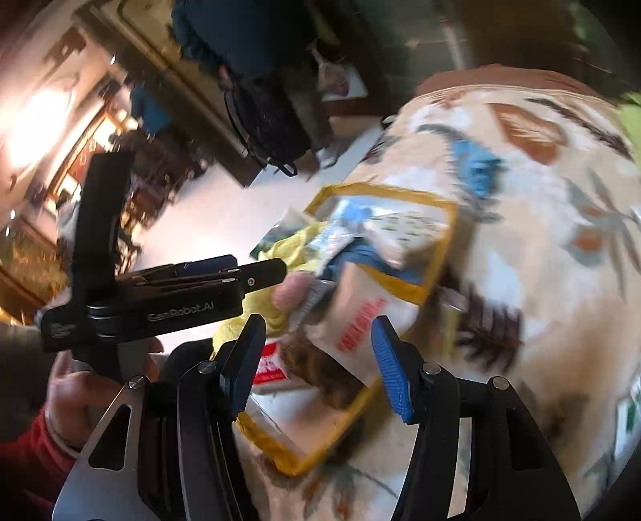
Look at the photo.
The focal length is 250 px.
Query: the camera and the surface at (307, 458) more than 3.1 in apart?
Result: Yep.
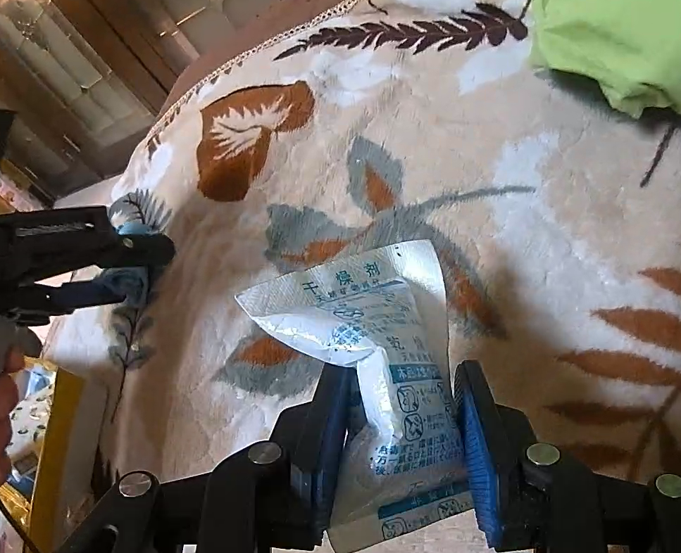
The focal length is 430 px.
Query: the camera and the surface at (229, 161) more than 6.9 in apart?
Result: Yep.
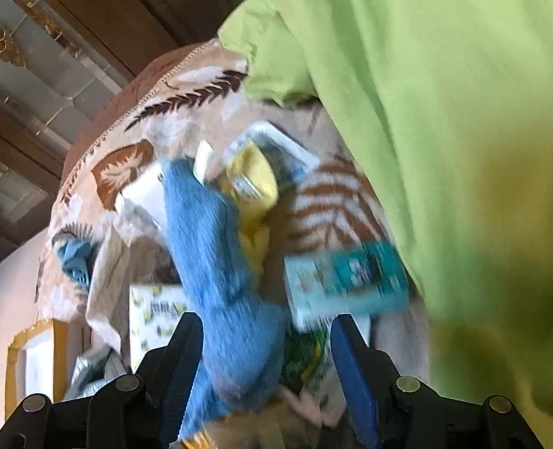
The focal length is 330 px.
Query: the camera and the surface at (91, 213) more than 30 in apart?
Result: Nope.
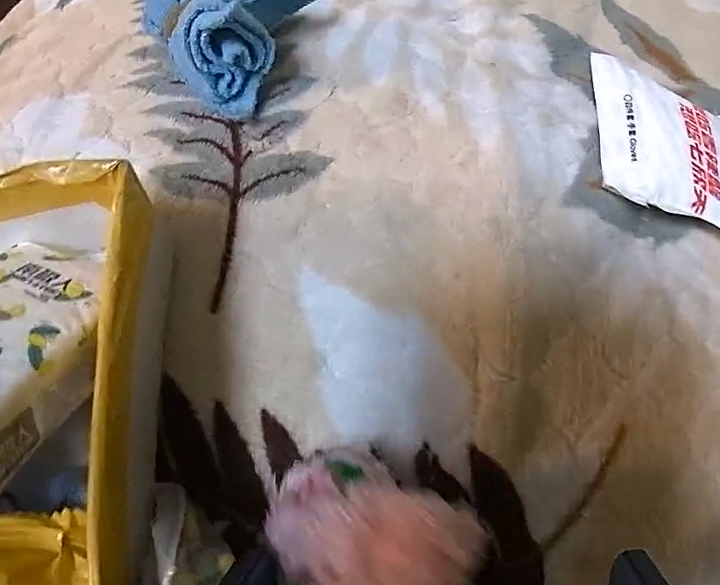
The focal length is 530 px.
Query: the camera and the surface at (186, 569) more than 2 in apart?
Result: Yep.
